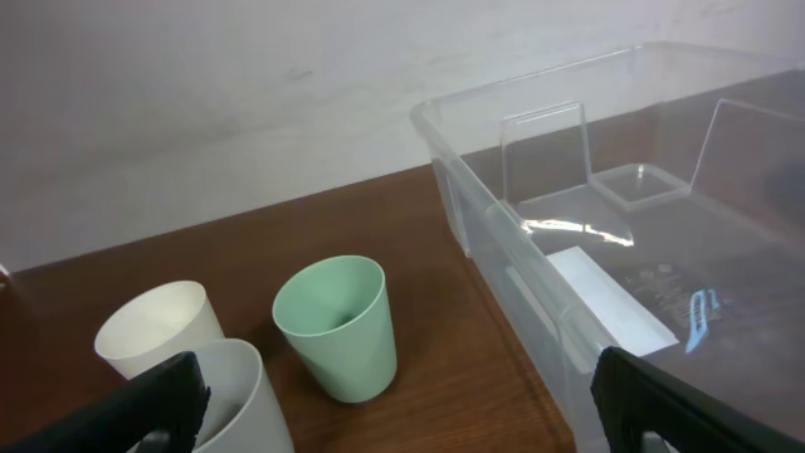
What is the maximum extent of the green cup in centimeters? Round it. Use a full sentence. The maximum extent of the green cup is roughly 10 centimeters.
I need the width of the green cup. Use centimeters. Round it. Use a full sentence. To fit around the green cup, the fingers should spread 7 centimeters.
